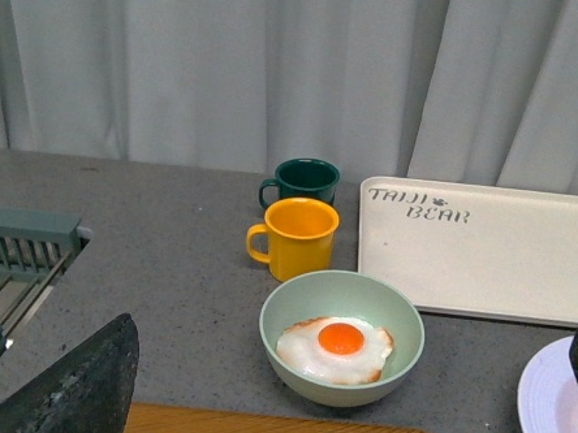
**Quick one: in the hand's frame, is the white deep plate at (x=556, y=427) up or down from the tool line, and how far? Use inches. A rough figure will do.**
down by 10

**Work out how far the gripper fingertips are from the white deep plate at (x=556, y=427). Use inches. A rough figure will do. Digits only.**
14

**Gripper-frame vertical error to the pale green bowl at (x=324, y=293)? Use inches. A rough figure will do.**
down by 9

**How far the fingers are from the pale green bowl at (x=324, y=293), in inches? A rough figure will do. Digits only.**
15

